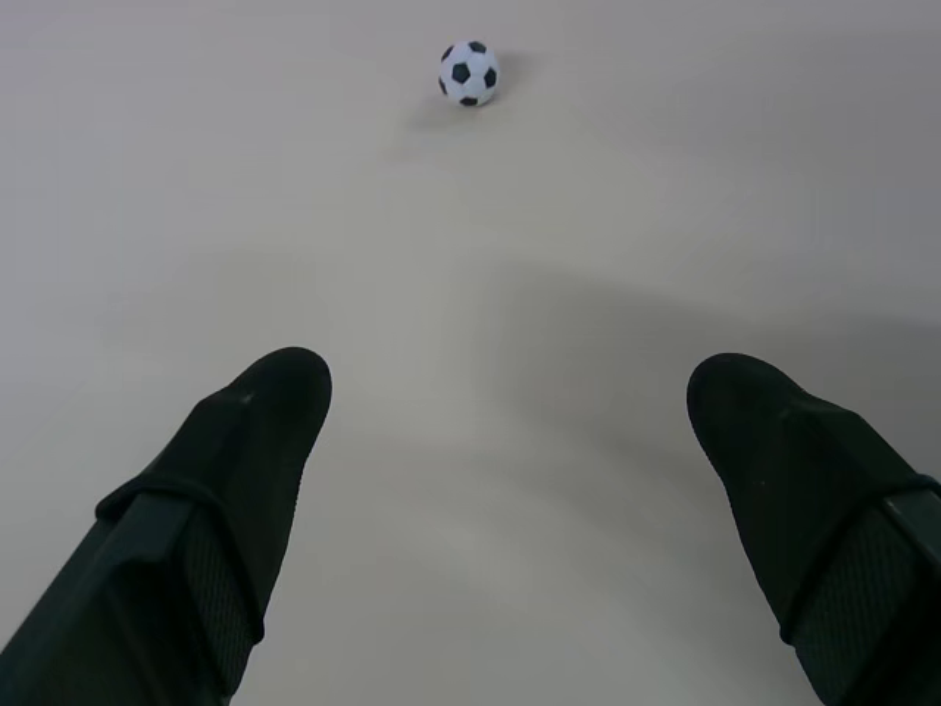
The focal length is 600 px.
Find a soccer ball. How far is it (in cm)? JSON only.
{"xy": [471, 74], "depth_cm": 21.5}
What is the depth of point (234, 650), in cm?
6.9
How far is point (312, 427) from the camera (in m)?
0.097
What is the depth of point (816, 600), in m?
0.070
